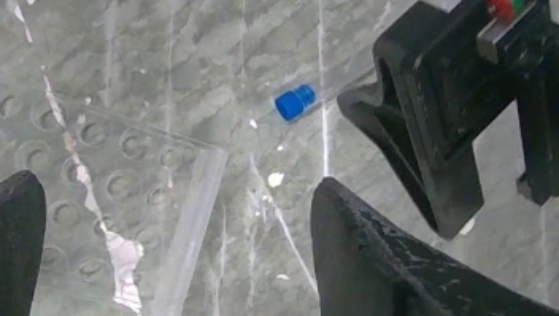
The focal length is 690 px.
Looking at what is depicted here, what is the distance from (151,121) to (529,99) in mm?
168

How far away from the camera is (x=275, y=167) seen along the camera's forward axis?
0.334 metres

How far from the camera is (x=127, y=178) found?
309mm

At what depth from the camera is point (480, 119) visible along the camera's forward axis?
0.720 ft

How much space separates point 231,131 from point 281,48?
0.159 ft

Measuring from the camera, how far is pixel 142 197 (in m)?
0.311

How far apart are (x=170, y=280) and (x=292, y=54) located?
12.3 cm

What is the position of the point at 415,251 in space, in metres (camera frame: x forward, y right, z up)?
(0.104, 0.019, -0.013)

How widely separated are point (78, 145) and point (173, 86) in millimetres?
52

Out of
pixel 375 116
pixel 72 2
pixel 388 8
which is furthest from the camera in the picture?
pixel 388 8

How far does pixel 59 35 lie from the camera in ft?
0.981

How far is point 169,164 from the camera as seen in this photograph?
31.6 cm

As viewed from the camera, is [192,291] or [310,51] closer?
[192,291]

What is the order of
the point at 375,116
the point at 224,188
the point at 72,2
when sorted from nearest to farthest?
1. the point at 375,116
2. the point at 72,2
3. the point at 224,188

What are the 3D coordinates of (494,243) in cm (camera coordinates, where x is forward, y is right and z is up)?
(37.5, 11.0, -4.4)

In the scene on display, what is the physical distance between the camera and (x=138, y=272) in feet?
1.018

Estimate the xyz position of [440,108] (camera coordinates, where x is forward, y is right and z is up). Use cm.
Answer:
(20.4, 4.6, 1.5)

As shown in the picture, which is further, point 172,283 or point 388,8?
point 388,8

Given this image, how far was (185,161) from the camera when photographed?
1.045 feet

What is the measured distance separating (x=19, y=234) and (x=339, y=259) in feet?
0.191

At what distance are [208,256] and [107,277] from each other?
0.048 metres

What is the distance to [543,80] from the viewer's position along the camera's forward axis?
0.202 meters
